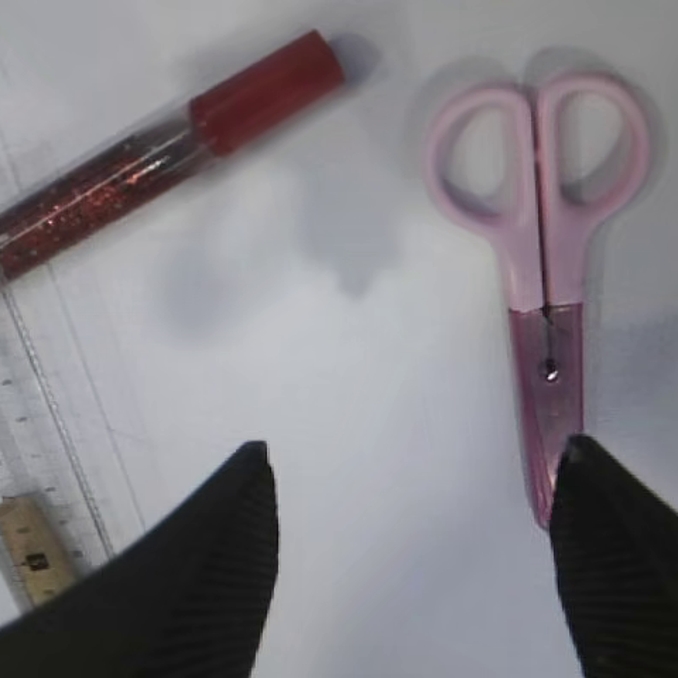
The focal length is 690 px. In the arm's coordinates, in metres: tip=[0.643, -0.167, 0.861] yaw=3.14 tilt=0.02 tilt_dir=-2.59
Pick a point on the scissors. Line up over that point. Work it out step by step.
Scissors: at (540, 236)
Going straight down, the gripper lands at: (403, 313)
Error right in the image ~ 0.034 m
Error up in the image ~ 0.019 m
Image right, in the arm's axes = (cos(yaw), sin(yaw)) = (cos(3.14), sin(3.14)) = (-1.000, 0.002)
Image up, in the arm's axes = (-sin(yaw), cos(yaw)) = (-0.002, -1.000)
Move = error right * image right + error up * image up = 0.034 * (-1.000, 0.002) + 0.019 * (-0.002, -1.000) = (-0.034, -0.019) m
New position = tip + move = (0.643, -0.167) + (-0.034, -0.019) = (0.609, -0.186) m
Distance to move = sqrt((-0.034)**2 + (-0.019)**2) = 0.039 m
Lined up before moving (within 0.02 m)? 0.039 >= 0.02, so no
